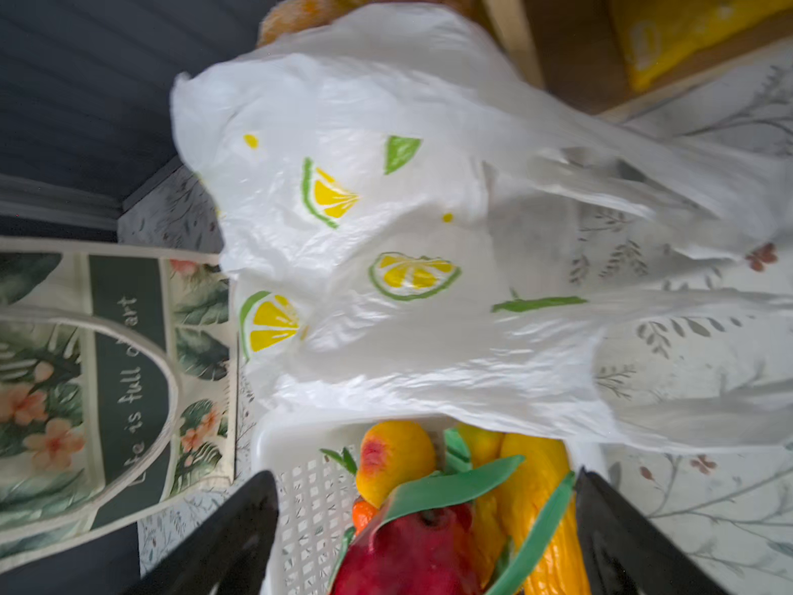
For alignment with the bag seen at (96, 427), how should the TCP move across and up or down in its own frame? Left 32.3 centimeters and down 17.1 centimeters.
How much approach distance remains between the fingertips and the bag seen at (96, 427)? Approx. 18.7 centimeters.
